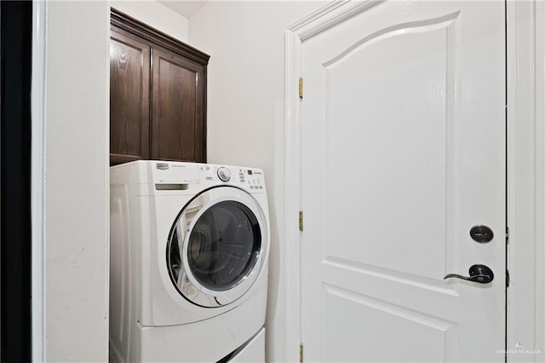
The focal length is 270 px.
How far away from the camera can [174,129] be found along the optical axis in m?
1.79

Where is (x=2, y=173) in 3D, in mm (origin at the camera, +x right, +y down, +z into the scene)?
(-428, -13, 430)

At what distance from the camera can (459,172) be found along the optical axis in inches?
38.9

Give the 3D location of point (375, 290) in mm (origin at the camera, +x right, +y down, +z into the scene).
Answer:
(451, 481, 1189)

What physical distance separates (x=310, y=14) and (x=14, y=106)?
134 cm

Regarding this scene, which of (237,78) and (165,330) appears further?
(237,78)

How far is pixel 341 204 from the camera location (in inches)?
51.4

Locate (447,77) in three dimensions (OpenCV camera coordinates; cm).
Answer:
(65, -39, 101)

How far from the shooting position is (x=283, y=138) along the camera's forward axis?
1.50 meters

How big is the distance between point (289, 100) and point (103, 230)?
1.14 m

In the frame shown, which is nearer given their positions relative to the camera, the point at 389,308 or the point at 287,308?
the point at 389,308

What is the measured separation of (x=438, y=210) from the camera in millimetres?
1032

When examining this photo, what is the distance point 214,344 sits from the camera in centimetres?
125

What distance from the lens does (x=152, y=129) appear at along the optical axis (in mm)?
1677

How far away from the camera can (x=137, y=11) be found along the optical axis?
1892 mm

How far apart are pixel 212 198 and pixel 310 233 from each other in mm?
555

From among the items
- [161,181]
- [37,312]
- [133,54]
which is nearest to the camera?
[37,312]

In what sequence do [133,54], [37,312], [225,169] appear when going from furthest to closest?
[133,54], [225,169], [37,312]

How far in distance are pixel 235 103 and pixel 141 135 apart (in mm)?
609

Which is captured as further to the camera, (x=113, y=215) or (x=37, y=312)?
(x=113, y=215)

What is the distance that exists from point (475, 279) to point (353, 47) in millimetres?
1067

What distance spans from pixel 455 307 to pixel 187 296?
3.39ft

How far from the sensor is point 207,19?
2025mm
